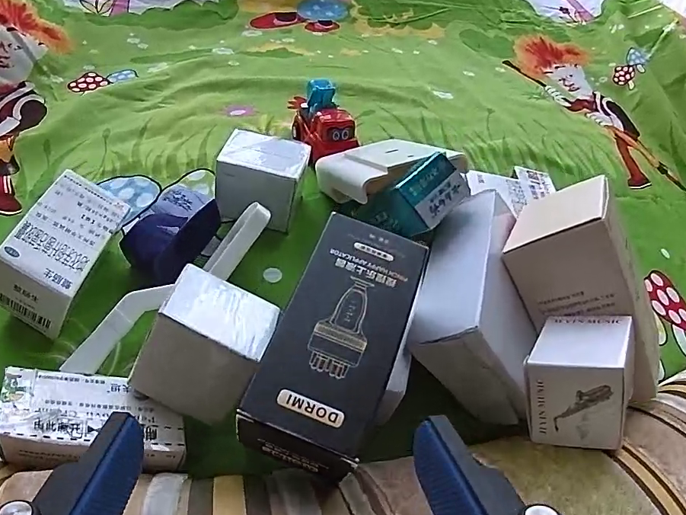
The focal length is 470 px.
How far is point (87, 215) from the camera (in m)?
0.205
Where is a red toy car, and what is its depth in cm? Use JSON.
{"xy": [329, 131], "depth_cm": 27.9}
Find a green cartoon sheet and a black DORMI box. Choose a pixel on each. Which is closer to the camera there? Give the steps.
Green cartoon sheet: at (109, 45), depth ≈ 38.3 cm
Black DORMI box: at (307, 409), depth ≈ 13.1 cm
Compare the depths: 13.1 < 38.3
Closer to the camera: black DORMI box
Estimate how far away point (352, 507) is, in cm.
13.4
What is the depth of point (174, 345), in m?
0.154
